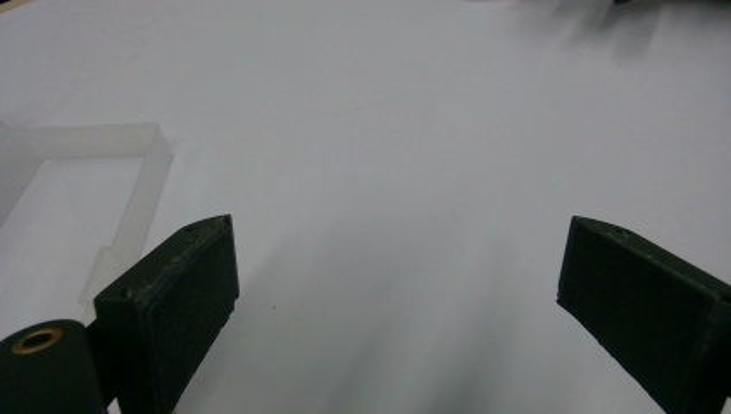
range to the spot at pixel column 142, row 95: 243 mm
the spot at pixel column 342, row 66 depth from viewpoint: 265 mm
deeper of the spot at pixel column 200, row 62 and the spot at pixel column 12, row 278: the spot at pixel column 200, row 62
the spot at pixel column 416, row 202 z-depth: 189 mm
